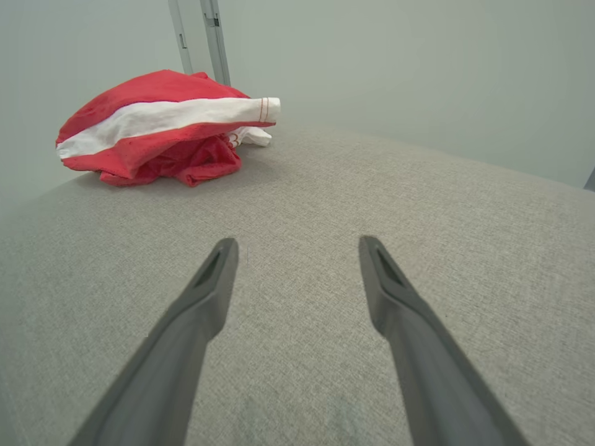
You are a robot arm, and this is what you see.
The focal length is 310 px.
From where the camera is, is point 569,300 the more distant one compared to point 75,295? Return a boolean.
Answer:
False
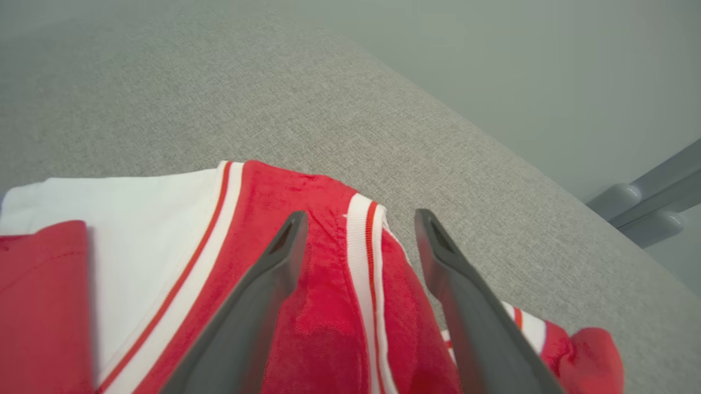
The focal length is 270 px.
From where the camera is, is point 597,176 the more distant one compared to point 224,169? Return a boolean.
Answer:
True
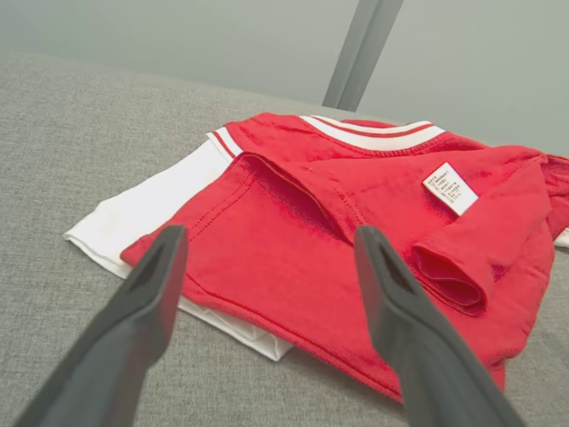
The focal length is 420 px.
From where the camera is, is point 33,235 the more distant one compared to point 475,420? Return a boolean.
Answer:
True
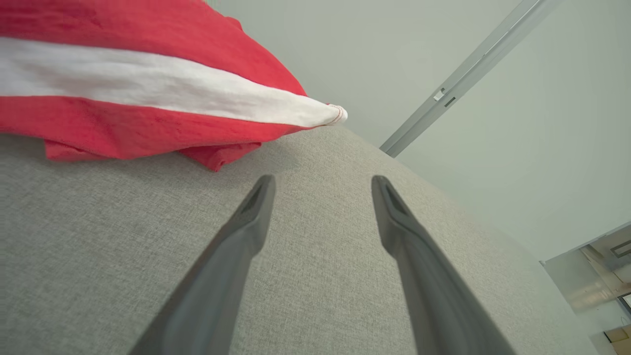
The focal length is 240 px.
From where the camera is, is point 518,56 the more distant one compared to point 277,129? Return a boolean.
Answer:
True
